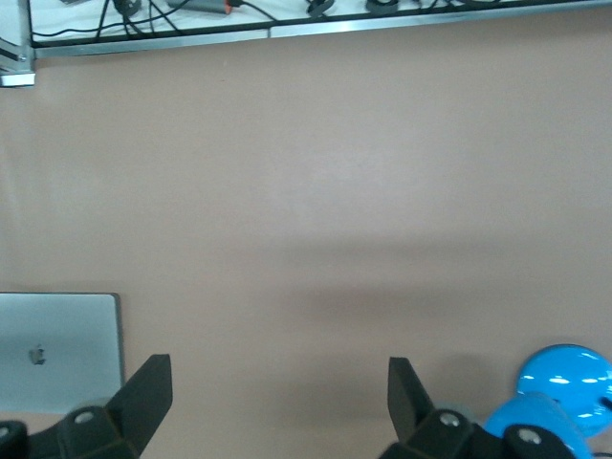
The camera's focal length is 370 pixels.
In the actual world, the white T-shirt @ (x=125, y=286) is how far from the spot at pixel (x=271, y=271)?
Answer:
I don't see the white T-shirt anywhere in the frame.
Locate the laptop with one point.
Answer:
(x=57, y=348)
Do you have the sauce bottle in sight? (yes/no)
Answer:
no
